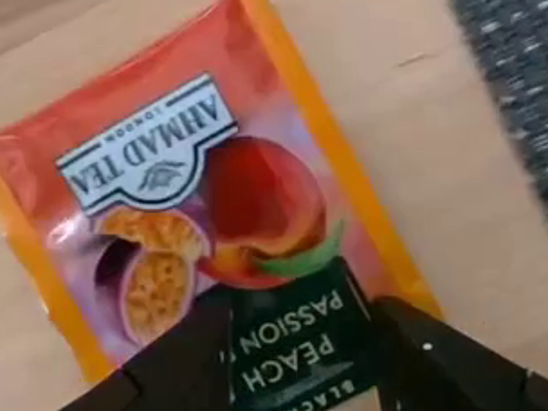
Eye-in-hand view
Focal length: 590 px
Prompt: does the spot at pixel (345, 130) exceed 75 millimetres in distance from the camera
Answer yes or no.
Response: Yes.

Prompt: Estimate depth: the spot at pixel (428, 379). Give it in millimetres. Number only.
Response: 77

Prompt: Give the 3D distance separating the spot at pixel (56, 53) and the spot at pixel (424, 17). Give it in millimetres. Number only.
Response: 66

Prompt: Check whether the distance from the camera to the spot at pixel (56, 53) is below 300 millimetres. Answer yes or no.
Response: Yes.

